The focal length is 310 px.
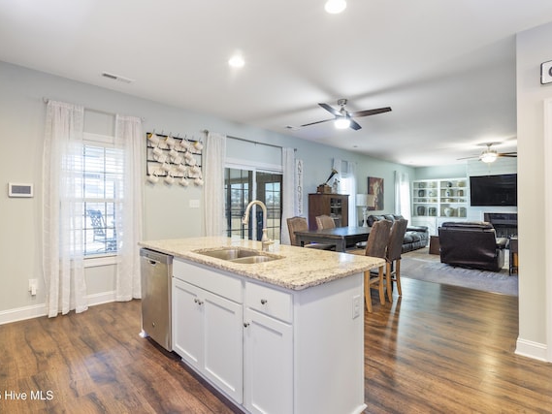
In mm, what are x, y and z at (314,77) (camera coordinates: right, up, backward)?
(436, 1461, -3469)

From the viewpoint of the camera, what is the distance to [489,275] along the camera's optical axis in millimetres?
5096

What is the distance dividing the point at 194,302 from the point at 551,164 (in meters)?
2.81

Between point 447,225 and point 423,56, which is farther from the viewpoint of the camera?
point 447,225

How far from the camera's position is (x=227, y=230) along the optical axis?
518cm

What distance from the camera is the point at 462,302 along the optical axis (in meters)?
3.74

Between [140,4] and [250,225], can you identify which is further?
[250,225]

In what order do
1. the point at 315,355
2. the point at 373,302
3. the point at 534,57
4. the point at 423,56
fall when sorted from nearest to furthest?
1. the point at 315,355
2. the point at 534,57
3. the point at 423,56
4. the point at 373,302

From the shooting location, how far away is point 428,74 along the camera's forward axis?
3385 millimetres

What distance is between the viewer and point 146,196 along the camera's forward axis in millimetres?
4186

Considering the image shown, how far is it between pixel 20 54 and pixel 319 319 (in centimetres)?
368

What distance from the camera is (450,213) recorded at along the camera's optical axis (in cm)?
1044

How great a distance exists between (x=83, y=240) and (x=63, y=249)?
271 mm

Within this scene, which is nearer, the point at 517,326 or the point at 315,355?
the point at 315,355

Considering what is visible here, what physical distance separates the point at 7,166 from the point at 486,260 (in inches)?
273

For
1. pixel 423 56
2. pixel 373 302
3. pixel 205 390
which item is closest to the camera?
pixel 205 390

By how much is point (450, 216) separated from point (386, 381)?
983cm

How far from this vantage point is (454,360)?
2373 millimetres

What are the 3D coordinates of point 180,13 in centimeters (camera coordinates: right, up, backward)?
(-72, 147, -234)

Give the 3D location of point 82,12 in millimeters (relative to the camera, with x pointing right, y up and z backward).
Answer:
(-1455, 1469, -2327)

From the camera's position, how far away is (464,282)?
15.4 feet

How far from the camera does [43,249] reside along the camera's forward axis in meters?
3.37

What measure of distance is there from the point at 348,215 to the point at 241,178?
324 cm
